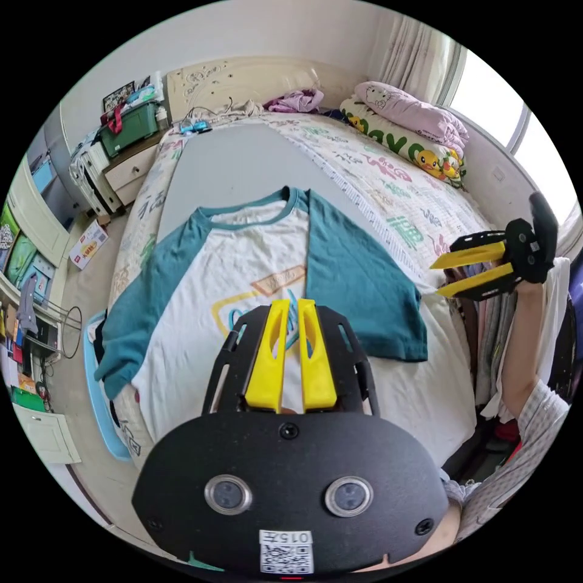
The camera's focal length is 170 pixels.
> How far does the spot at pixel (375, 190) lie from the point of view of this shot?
That's 40.7 cm.
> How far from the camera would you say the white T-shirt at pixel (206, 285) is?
Roughly 23.8 cm from the viewpoint.
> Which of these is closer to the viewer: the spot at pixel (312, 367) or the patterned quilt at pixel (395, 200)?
The spot at pixel (312, 367) is closer.
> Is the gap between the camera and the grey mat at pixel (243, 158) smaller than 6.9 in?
no
